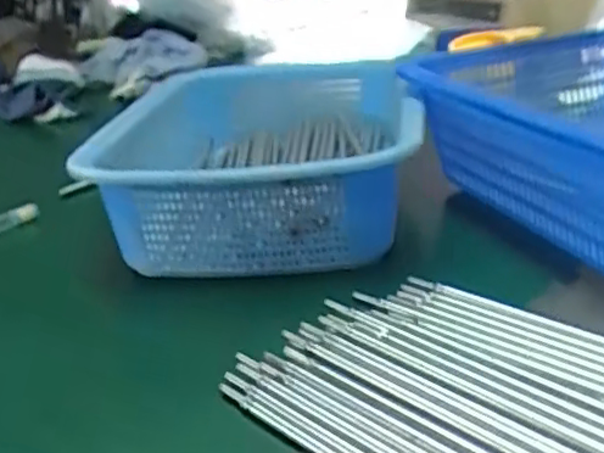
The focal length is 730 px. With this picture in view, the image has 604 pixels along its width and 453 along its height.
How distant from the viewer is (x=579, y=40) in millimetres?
608

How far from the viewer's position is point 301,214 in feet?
1.552

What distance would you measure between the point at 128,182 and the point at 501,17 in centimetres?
55.3

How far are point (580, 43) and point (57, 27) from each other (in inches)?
30.89

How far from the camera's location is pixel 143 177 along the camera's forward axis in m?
0.453

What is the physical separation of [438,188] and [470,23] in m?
0.315

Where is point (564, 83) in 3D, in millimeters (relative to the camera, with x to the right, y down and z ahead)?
(236, -129, 650)

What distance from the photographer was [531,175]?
482 mm

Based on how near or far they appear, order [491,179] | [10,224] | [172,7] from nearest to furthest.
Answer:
1. [491,179]
2. [10,224]
3. [172,7]

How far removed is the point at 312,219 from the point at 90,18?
0.866 m

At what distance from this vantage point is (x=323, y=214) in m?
0.477

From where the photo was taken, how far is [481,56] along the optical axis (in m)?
0.598

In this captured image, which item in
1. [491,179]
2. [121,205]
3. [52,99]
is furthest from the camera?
[52,99]

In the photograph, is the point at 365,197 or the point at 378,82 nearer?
the point at 365,197

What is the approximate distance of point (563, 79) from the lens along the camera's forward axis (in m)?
0.643

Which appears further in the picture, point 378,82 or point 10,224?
point 378,82

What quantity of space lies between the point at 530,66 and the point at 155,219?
1.119ft

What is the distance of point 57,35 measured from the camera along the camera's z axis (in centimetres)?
109.7

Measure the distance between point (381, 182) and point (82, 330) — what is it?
0.227 metres

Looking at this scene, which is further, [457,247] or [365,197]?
[457,247]

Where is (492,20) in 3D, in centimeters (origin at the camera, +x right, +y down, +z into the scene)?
(22.0, -23.9, 83.7)

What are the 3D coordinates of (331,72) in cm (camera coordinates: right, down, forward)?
(2.9, -15.2, 72.2)

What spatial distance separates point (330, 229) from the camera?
487 mm
